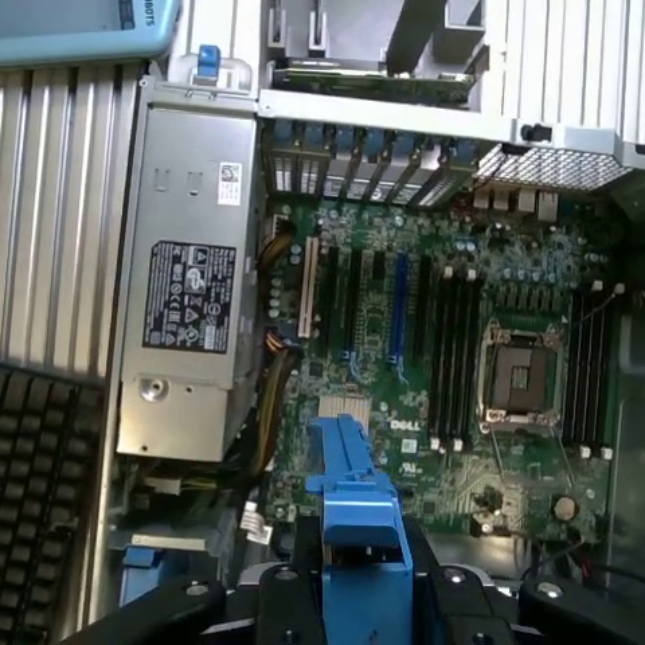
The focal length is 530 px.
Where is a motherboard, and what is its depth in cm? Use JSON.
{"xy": [457, 328], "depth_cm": 47.1}
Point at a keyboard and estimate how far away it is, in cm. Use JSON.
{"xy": [15, 473], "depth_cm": 43.8}
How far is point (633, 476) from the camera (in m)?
0.449
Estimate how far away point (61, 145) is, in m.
0.478
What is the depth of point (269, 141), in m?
0.348
